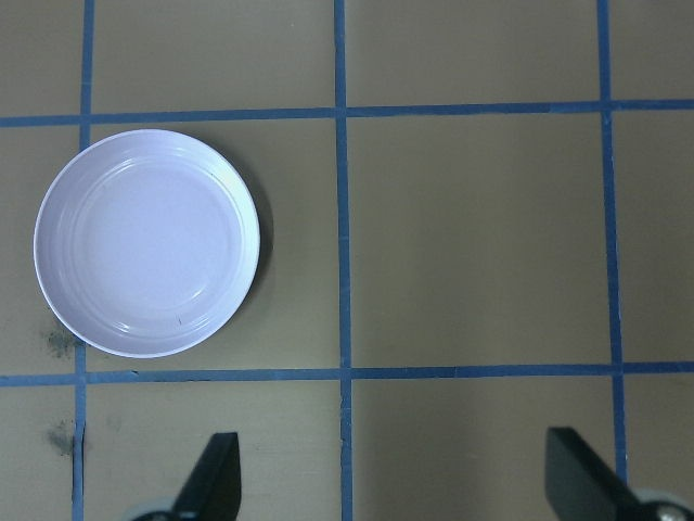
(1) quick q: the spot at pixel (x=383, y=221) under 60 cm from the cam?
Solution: yes
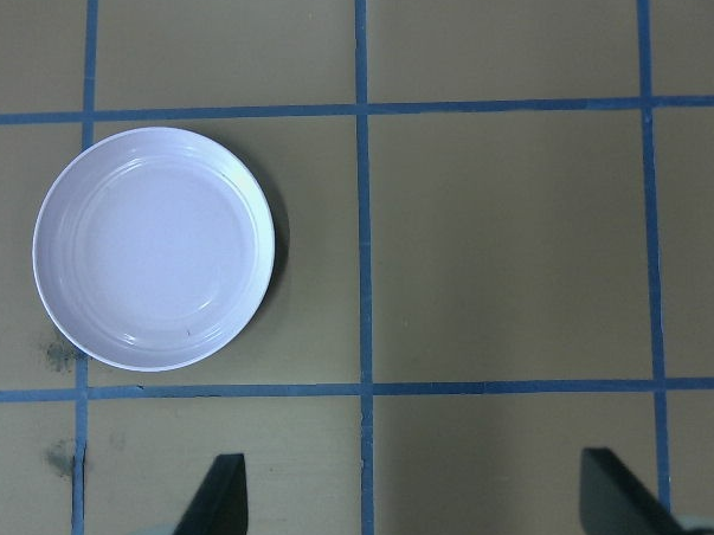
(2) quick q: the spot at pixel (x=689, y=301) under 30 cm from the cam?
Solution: no
